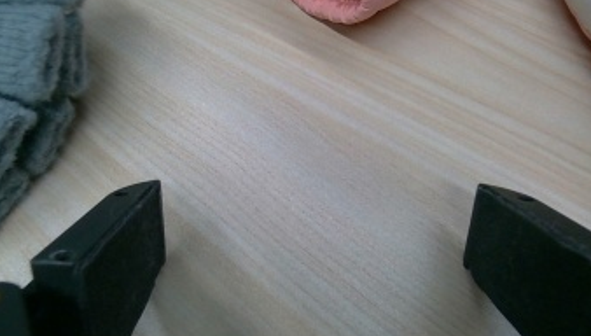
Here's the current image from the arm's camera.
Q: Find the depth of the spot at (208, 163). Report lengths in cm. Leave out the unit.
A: 11.5
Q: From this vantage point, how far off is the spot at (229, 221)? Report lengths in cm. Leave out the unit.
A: 10.7
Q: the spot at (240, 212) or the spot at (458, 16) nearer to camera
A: spot at (240, 212)
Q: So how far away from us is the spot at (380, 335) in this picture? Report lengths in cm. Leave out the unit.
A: 9.4
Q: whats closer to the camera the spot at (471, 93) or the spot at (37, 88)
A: spot at (37, 88)
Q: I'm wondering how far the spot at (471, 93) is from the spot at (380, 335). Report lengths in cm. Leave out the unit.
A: 8.6
